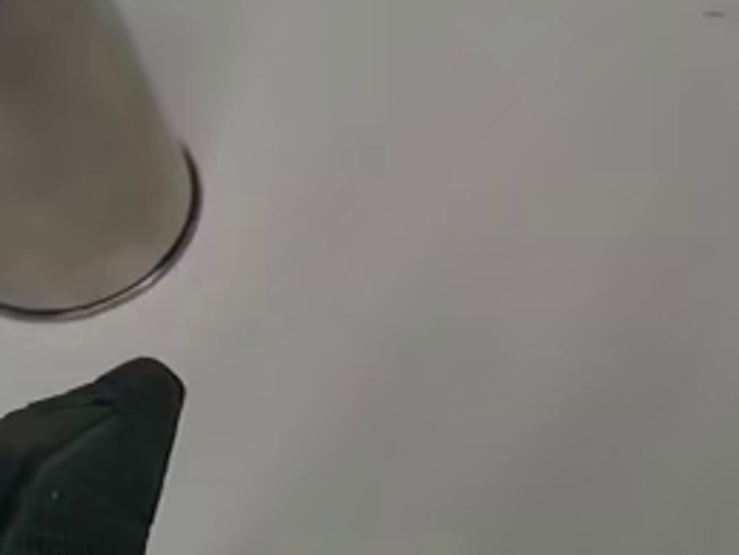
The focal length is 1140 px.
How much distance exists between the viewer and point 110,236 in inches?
9.07

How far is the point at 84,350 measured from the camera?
8.88 inches

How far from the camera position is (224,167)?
9.62 inches

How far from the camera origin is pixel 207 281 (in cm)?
23.0

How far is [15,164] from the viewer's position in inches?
8.28

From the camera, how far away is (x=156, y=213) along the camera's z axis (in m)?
0.236

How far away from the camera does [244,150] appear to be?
247 millimetres

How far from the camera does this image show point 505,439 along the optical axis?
200 mm

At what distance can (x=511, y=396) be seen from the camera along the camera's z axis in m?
0.206
